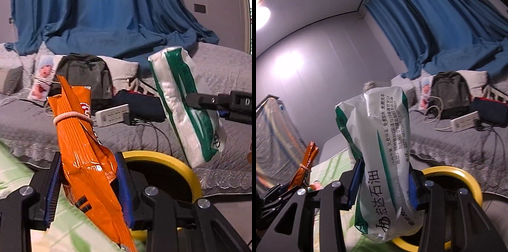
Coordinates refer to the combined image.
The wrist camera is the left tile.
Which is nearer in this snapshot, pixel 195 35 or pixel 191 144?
pixel 191 144

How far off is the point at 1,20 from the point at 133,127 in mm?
2168

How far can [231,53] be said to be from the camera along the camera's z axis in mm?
1218

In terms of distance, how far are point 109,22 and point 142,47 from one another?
0.449 metres

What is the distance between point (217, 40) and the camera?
1283 mm

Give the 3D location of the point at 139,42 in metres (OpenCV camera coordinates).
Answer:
(0.123, -0.628, 1.262)

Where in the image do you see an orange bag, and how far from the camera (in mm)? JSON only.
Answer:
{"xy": [89, 151], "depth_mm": 109}

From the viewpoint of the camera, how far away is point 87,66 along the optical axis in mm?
1131

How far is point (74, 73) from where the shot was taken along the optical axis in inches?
43.59

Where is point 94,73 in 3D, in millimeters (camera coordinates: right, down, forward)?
(-196, -330, 1089)

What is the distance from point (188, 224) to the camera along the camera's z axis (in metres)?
0.070

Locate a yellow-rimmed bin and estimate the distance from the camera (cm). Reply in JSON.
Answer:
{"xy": [171, 169], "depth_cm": 48.6}

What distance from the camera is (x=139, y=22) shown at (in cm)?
138.1

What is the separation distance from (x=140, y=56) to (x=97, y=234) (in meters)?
1.231

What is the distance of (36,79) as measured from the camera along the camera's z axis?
1226 mm

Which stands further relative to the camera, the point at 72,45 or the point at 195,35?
the point at 72,45

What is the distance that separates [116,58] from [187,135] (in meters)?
1.113

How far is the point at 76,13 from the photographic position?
1.395 meters

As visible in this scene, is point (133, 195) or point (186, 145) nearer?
point (133, 195)
